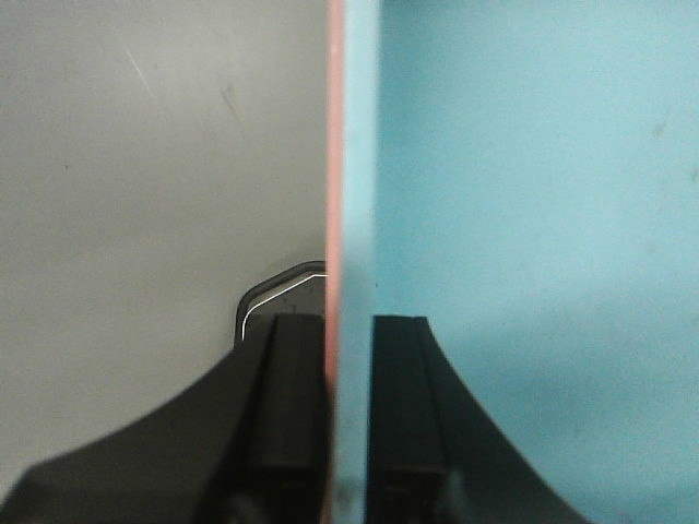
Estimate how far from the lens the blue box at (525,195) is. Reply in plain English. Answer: In this image, the depth of the blue box at (525,195) is roughly 16.9cm.
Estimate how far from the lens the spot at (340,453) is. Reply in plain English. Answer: In this image, the depth of the spot at (340,453) is roughly 8.4cm.
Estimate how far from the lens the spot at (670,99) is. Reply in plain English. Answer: In this image, the depth of the spot at (670,99) is roughly 17.8cm.
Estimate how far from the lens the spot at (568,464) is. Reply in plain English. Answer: In this image, the depth of the spot at (568,464) is roughly 18.6cm.
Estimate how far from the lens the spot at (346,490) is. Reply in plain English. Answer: In this image, the depth of the spot at (346,490) is roughly 8.4cm.
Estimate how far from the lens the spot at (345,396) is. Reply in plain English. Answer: In this image, the depth of the spot at (345,396) is roughly 8.5cm.
